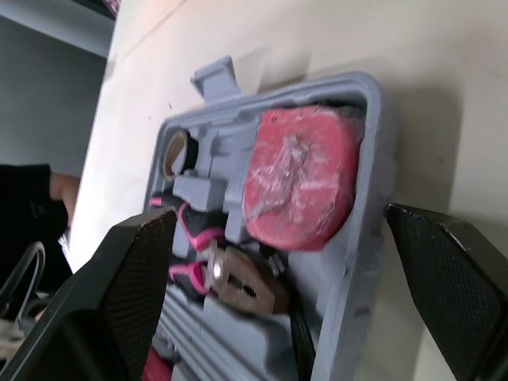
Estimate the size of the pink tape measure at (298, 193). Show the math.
True size: about 5.4 cm
Edge pixels: (291, 250), (310, 107)
Apparent size = sqrt((310 - 291)^2 + (250 - 107)^2) = 144 px
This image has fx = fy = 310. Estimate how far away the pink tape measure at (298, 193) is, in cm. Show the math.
Distance from the camera = focal length * true size / apparent size = 310 * 5.4 / 144 = 11.6 cm
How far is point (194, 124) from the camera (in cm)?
21.3
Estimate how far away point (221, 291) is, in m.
0.15
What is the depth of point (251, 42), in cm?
19.9
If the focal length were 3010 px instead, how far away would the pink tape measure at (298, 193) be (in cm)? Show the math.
Distance from the camera = focal length * true size / apparent size = 3010 * 5.4 / 144 = 112.9 cm
